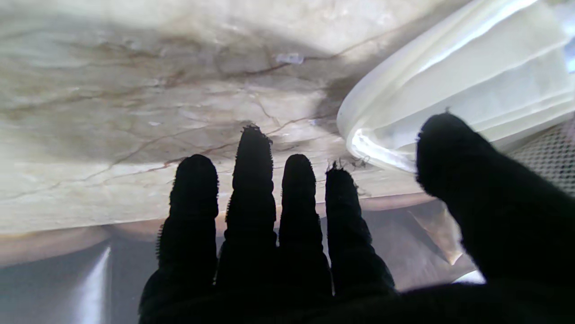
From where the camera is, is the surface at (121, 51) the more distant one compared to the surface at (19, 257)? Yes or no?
no
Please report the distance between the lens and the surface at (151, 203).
0.255 m
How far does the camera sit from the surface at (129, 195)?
0.219 m
